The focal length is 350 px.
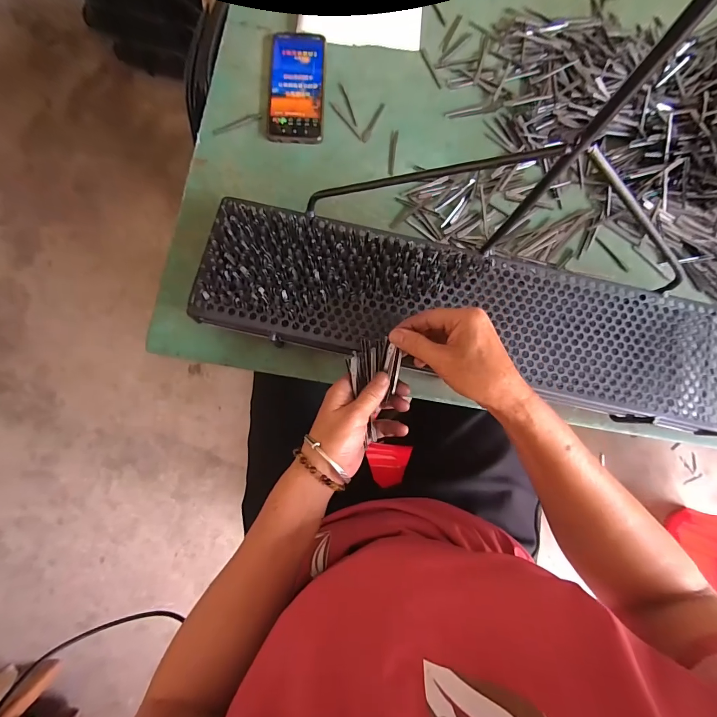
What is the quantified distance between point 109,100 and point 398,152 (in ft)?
3.937

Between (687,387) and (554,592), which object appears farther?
(687,387)

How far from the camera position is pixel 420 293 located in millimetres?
388

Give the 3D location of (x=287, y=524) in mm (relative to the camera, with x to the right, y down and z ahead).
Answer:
(-62, 144, 301)

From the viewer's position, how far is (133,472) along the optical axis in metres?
1.008

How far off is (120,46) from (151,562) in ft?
5.128

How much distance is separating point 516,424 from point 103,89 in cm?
156.5

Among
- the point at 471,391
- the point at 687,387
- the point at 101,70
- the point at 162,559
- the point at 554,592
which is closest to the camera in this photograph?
the point at 554,592

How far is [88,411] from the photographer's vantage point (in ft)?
3.366

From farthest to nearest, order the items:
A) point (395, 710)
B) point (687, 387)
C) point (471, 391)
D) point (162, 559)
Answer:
point (162, 559)
point (687, 387)
point (471, 391)
point (395, 710)

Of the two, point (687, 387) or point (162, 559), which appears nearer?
point (687, 387)

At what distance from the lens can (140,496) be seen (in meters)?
1.002

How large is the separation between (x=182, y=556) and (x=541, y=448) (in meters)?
1.070

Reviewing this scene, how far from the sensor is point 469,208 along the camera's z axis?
1.561 feet

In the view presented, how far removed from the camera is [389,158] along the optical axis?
0.484 meters

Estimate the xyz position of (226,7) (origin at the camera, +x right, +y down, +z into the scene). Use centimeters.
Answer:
(-19.0, -50.5, 49.9)

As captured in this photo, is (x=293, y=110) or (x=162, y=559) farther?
(x=162, y=559)

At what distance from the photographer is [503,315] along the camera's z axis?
1.273ft

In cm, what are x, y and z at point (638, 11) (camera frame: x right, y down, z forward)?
(42.5, -52.6, 52.6)

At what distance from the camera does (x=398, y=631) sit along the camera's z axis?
0.217 metres

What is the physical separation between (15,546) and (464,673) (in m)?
1.347

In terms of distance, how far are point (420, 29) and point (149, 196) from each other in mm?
996

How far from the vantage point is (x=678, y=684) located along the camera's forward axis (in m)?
0.188
